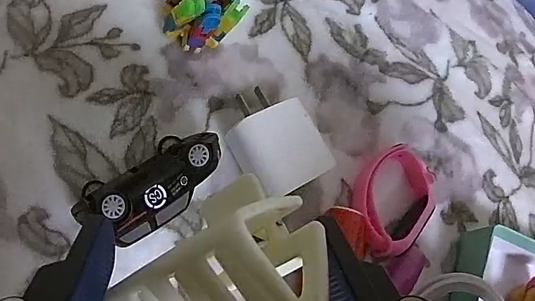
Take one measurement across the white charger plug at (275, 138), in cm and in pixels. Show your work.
Actual span ≈ 4.4 cm
Edge pixels: (239, 165), (309, 114)
Apparent span = √((309 - 239)² + (165 - 114)²) = 87 px
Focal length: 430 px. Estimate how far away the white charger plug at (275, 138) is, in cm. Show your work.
Distance = focal length · actual span / apparent span = 430 · 4.4 / 87 = 21.7 cm
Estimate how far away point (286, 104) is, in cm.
21.6
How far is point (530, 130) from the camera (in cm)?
29.8
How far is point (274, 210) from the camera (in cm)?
10.5
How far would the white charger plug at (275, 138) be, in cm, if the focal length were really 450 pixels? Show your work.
Distance = focal length · actual span / apparent span = 450 · 4.4 / 87 = 22.8 cm
